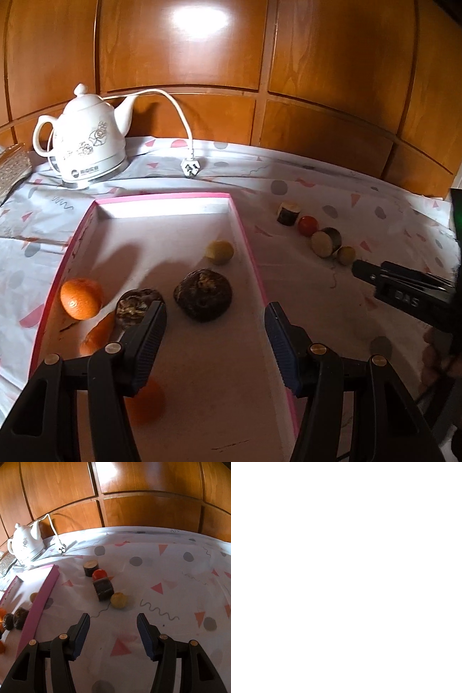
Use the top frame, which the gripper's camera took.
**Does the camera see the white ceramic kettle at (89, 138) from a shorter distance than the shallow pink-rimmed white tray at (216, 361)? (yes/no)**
No.

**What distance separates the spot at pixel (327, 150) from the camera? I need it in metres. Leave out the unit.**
0.482

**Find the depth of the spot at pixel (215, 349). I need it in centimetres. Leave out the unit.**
15.6

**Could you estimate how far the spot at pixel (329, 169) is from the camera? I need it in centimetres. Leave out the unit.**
48.9

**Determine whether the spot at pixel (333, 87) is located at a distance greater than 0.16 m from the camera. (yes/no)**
Yes.

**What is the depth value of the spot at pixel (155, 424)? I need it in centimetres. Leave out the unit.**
10.1

